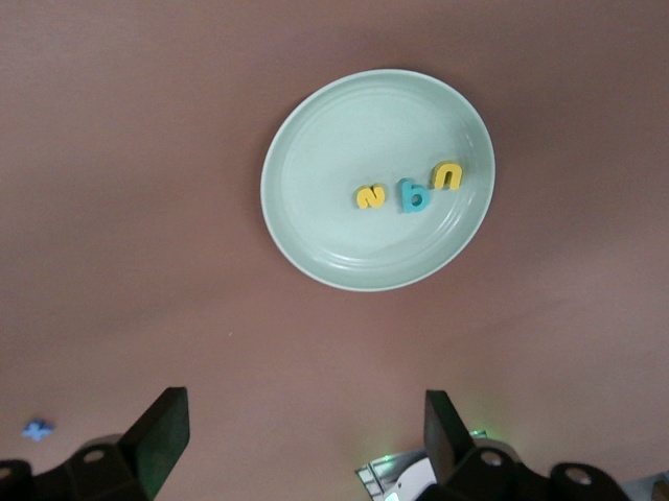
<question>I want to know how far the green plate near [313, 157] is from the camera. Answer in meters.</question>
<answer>0.339 m</answer>
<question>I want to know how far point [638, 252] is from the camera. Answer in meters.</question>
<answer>0.432 m</answer>
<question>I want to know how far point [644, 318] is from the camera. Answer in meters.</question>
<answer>0.486 m</answer>
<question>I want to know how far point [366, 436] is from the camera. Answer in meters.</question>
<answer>0.551 m</answer>
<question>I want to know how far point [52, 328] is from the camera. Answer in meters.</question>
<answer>0.407 m</answer>
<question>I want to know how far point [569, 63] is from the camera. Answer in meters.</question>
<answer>0.325 m</answer>
